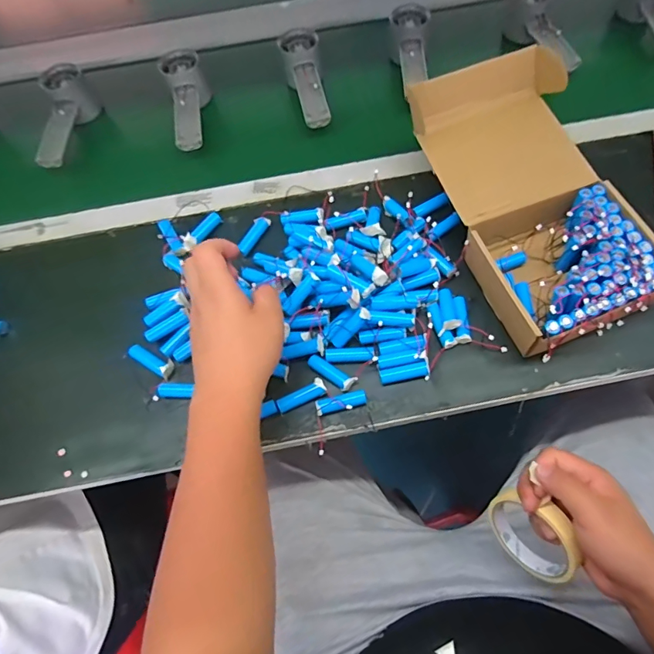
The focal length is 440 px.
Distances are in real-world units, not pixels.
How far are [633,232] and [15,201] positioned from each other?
32.39 inches

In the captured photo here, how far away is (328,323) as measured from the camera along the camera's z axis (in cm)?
46.9

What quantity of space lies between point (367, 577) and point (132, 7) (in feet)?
7.60

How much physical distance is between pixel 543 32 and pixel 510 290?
17.99 inches

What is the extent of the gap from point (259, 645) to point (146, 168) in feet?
2.24

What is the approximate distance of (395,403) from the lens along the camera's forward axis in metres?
0.44

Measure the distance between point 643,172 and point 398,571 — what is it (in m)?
0.57

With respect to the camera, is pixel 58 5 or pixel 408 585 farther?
pixel 58 5

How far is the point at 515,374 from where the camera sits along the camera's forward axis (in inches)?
17.05

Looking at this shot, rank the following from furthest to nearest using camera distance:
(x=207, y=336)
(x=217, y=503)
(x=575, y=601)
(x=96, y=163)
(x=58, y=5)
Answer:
(x=58, y=5), (x=96, y=163), (x=575, y=601), (x=207, y=336), (x=217, y=503)

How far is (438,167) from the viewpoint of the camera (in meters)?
0.49

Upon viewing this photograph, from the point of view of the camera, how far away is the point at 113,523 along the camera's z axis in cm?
59.4

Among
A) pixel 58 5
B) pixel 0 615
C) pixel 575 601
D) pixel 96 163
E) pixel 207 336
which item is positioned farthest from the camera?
pixel 58 5

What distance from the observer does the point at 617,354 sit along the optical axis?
42.6cm

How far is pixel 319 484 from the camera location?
0.56 meters

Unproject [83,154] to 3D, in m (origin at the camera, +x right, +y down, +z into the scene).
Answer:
(-0.370, -0.262, 0.723)

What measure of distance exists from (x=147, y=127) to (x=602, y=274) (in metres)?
0.67

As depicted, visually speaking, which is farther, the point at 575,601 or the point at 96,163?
the point at 96,163

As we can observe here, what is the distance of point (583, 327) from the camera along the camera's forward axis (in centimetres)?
39.2

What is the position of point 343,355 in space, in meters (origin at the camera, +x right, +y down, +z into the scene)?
(0.019, 0.030, 0.453)

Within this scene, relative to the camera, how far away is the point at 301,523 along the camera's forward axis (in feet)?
1.73

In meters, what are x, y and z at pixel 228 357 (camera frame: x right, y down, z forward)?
(-0.078, 0.026, 0.367)

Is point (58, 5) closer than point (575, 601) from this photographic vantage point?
No
